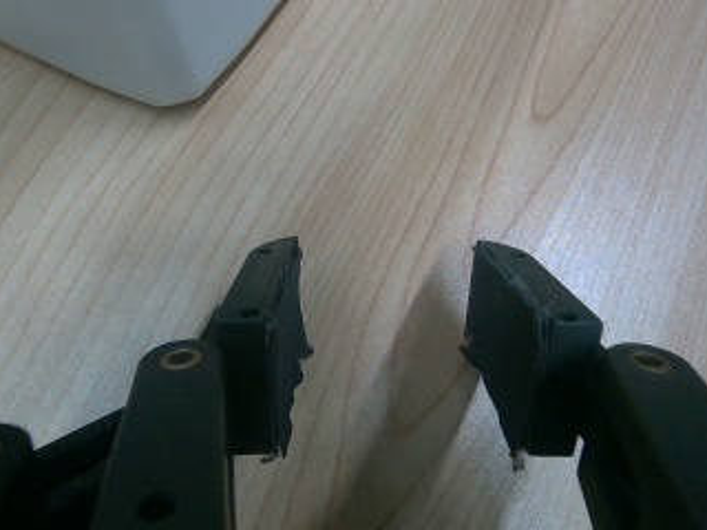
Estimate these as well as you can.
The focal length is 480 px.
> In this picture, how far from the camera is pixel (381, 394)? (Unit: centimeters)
around 10.5 centimeters
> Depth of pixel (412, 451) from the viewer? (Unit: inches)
around 4.0 inches
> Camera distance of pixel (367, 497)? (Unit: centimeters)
around 9.8 centimeters
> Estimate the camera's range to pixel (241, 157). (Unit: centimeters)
around 12.2 centimeters
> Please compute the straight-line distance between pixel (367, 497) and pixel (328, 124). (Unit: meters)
around 0.090 meters
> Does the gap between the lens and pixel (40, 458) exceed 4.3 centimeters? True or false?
true
